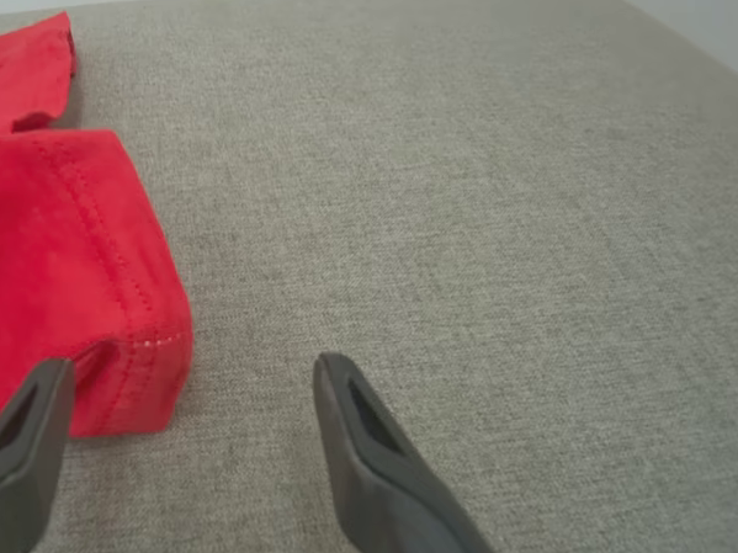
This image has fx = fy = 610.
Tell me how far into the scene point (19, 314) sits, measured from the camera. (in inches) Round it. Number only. 5
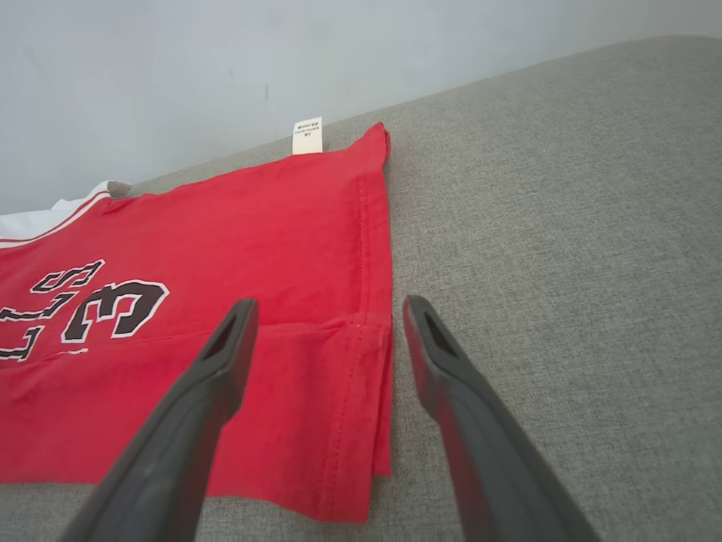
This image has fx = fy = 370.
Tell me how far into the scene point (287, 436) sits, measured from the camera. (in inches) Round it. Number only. 6
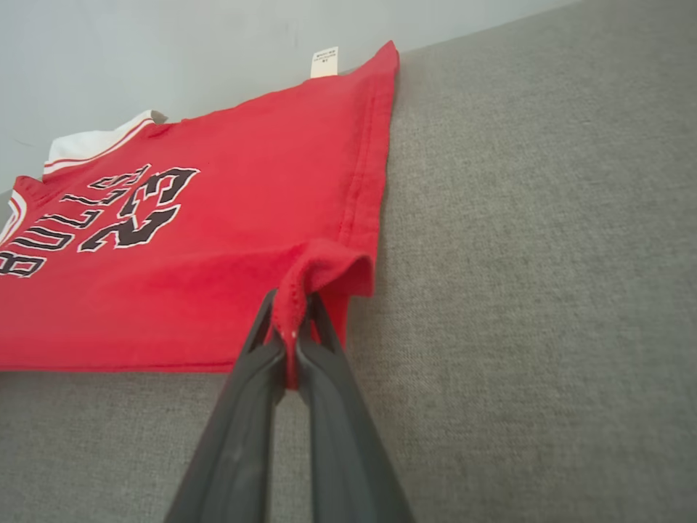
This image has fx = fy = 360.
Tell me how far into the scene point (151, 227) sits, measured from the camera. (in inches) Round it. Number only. 9
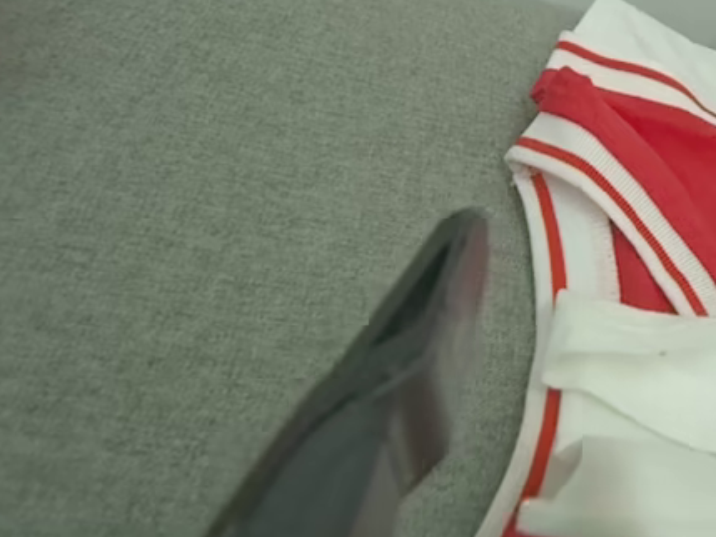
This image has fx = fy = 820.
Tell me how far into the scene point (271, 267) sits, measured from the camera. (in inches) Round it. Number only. 8
